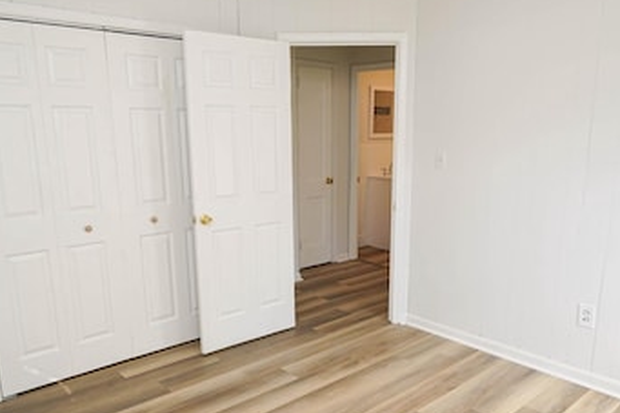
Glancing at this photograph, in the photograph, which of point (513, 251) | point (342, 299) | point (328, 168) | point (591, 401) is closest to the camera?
point (591, 401)

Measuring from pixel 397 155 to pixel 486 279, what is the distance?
109 cm

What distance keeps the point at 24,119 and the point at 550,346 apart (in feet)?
10.8

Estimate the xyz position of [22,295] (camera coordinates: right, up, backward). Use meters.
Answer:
(-1.59, -0.51, -2.97)

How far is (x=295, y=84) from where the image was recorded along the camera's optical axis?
526 centimetres

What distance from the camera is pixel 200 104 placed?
10.7ft

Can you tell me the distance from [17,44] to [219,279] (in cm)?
171

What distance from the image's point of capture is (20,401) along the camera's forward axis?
2.92m

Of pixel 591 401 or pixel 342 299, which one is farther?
pixel 342 299

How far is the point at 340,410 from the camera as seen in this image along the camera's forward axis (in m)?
2.69

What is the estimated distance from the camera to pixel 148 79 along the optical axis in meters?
3.30

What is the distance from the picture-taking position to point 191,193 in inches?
134

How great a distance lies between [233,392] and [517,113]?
2358mm

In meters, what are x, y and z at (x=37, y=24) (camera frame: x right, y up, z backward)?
(-1.42, 0.95, -2.93)

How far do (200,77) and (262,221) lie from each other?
102cm

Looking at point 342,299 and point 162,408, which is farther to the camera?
point 342,299

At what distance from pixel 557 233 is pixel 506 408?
3.48 ft

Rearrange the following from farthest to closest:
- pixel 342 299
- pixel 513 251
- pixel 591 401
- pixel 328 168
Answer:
1. pixel 328 168
2. pixel 342 299
3. pixel 513 251
4. pixel 591 401

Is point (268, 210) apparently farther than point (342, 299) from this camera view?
No

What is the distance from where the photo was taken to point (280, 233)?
3.76 m

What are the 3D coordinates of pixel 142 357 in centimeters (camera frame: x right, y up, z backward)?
(-108, -100, -341)

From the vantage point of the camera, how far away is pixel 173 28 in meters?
3.35

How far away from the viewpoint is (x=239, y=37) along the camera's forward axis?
342 centimetres
